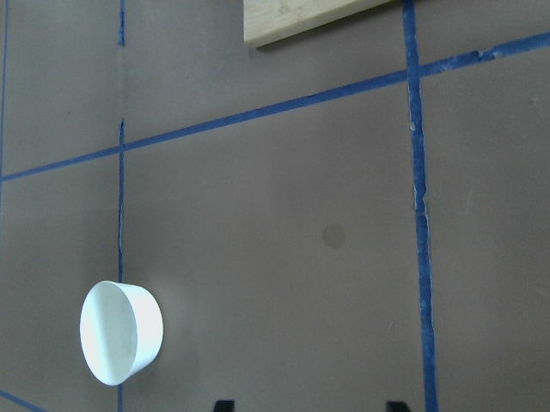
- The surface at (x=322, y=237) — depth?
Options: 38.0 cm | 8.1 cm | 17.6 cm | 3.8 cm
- 38.0 cm
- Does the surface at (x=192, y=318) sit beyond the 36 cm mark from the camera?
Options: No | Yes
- Yes
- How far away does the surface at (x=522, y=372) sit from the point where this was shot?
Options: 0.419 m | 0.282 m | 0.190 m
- 0.282 m
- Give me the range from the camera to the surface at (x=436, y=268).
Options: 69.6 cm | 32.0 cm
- 32.0 cm
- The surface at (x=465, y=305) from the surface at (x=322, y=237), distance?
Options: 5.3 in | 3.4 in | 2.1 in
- 5.3 in
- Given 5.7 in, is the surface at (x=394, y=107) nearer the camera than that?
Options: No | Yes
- No
